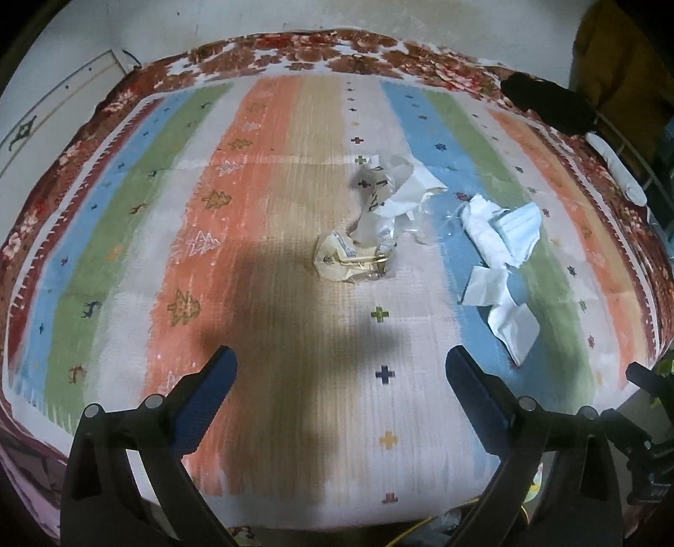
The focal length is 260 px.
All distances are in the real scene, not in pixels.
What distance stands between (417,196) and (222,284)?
198mm

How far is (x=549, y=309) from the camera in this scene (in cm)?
25.3

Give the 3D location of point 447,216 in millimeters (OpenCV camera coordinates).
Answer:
(137, -81, 309)

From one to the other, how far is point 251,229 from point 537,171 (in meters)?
0.582

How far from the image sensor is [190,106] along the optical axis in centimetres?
44.1

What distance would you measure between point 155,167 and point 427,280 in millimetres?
454

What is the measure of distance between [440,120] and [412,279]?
41.3 cm

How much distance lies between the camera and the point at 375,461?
16.9 cm

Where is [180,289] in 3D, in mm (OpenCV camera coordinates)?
(-165, 11, 229)

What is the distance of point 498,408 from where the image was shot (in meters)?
0.064

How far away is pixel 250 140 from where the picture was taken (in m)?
0.363

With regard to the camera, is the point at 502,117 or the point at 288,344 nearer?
the point at 288,344

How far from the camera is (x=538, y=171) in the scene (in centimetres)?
41.6

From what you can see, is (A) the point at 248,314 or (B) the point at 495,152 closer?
(A) the point at 248,314

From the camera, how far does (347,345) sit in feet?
0.722

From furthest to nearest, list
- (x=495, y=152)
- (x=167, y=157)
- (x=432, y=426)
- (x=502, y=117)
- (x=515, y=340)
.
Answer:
(x=502, y=117)
(x=495, y=152)
(x=167, y=157)
(x=515, y=340)
(x=432, y=426)

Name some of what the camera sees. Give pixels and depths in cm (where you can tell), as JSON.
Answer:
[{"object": "small yellowish wrapper", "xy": [348, 261], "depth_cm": 24.0}, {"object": "folded white tissue", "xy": [506, 311], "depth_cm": 23.5}, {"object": "striped mat", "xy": [261, 295], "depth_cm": 23.6}, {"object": "blue face mask", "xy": [520, 224], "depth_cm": 27.9}, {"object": "crumpled white tissue", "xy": [484, 236], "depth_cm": 28.5}, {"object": "white roll", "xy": [619, 168]}]

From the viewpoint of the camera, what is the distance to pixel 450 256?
27.7 cm
